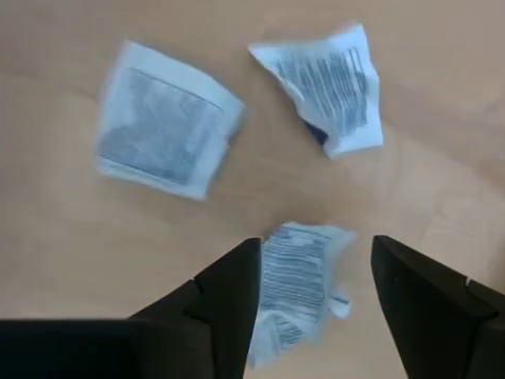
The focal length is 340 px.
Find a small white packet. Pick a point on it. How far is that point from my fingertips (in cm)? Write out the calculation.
Where the fingertips would meet: pixel (314, 249), depth ≈ 10.9 cm
Small white packet: pixel (324, 72), depth ≈ 12.7 cm
Ahead = object depth - fingertip depth = 12.7 - 10.9 = 1.8 cm
Right of the fingertips ≈ 0.6 cm
Down from the fingertips ≈ -6.3 cm
Total distance = √(ahead² + right² + down²) = √(1.8² + 0.6² + (-6.3)²) = 6.6 cm
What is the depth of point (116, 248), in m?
0.138
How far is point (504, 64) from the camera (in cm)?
14.8
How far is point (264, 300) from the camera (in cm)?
14.1
